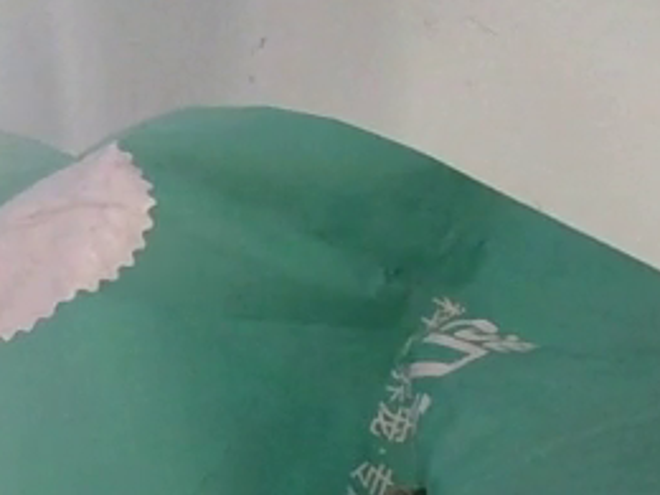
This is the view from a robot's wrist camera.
Q: What's the 3D distance point x=211, y=250 to point x=209, y=234?
A: 0.1 inches.
Q: What's the 3D distance point x=544, y=455 to point x=112, y=270?
A: 3.2 inches.
Q: What's the 3D distance point x=173, y=272 to point x=455, y=376?
A: 2.0 inches.
Q: i need the depth for point x=455, y=376
A: 5.7 inches.
Q: How far is point x=211, y=250 from me, looking through this camera?
A: 6.9 inches.
Q: what is distance of point x=544, y=455 to the camera
A: 4.9 inches.
